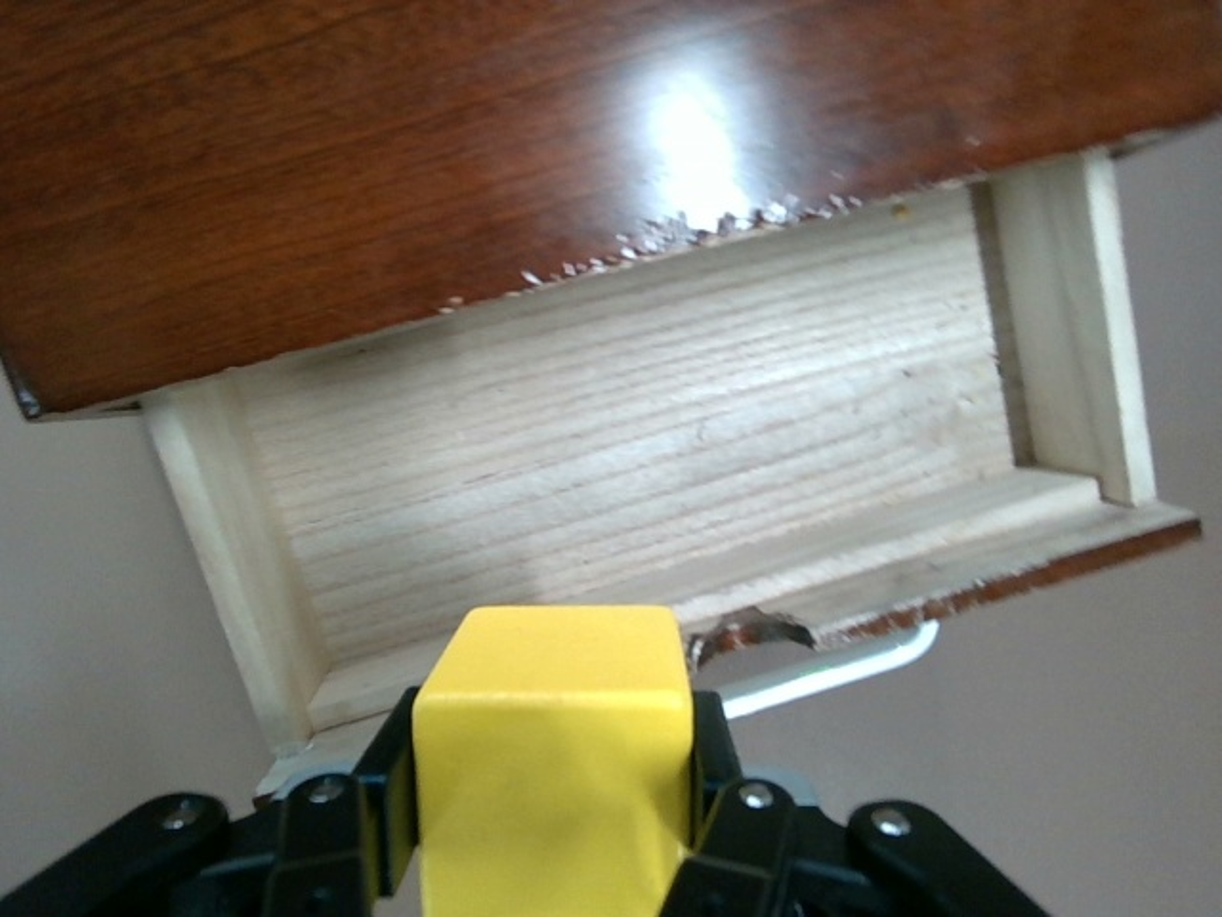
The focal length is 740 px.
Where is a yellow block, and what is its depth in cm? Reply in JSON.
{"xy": [554, 711], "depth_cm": 13.3}
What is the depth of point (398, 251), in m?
0.193
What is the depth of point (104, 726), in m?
0.360
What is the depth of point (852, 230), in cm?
29.0
